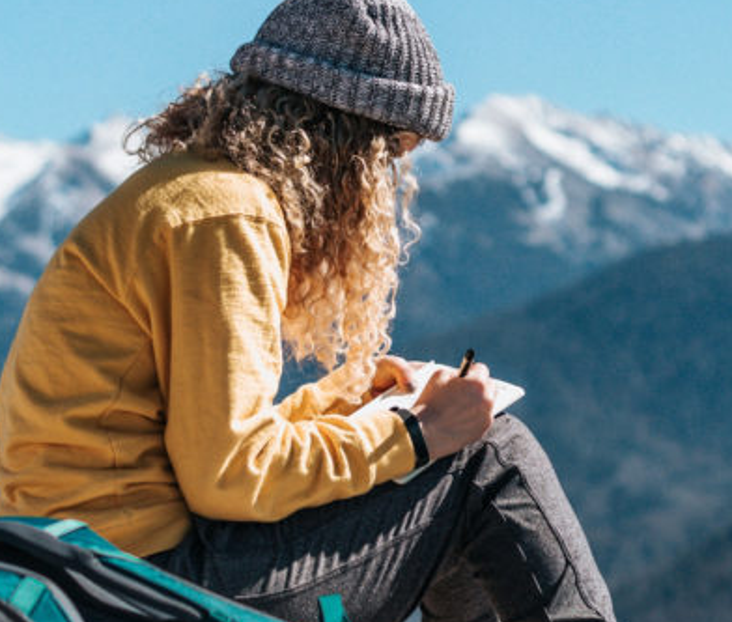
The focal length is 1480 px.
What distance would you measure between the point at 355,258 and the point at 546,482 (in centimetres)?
81

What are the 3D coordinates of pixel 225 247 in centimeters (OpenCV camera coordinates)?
(-34, -15, 355)

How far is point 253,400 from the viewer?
3.55 meters

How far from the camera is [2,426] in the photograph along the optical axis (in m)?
3.98

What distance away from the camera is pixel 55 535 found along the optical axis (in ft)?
11.5

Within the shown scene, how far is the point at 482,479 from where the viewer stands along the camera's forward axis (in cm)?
396

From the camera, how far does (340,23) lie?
3.93m

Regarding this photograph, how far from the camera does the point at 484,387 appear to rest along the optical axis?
3.86m

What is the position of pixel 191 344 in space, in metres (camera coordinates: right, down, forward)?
(-0.42, 0.08, 3.53)

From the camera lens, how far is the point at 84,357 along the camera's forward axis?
3.72 metres

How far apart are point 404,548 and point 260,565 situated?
1.31ft

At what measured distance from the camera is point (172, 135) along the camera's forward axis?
165 inches

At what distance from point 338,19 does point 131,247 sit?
860 millimetres

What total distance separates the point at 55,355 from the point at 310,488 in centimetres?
74

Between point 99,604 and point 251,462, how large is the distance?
1.62 feet

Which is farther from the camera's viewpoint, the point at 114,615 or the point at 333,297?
the point at 333,297

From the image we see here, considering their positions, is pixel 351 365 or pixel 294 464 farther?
pixel 351 365

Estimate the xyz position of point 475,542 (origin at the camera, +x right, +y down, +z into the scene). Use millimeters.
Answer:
(297, 631, 4033)

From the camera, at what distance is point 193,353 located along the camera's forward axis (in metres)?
3.53

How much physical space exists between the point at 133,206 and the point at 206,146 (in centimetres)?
33

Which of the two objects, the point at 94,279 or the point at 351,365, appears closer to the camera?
the point at 94,279
